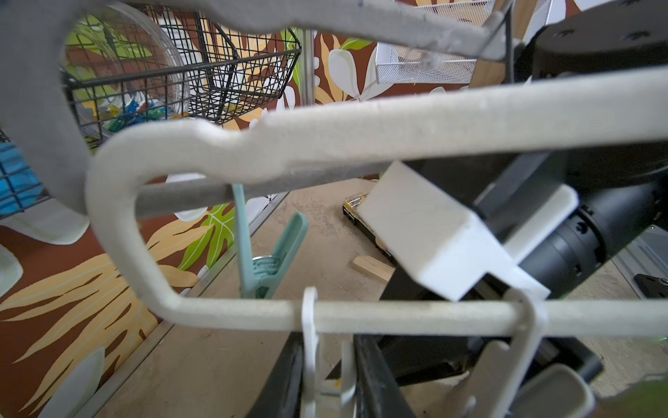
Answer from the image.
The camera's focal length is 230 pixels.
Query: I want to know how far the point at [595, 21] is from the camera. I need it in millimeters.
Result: Around 94 millimeters.
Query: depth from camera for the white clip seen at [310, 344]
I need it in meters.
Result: That's 0.073 meters.
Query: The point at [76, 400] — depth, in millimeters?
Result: Close to 284 millimeters.
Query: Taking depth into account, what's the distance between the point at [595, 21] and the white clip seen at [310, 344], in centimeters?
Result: ~15.9 centimeters
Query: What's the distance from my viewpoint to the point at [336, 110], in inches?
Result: 1.9 inches or so.
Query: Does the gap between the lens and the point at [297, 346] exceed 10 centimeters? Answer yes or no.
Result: no
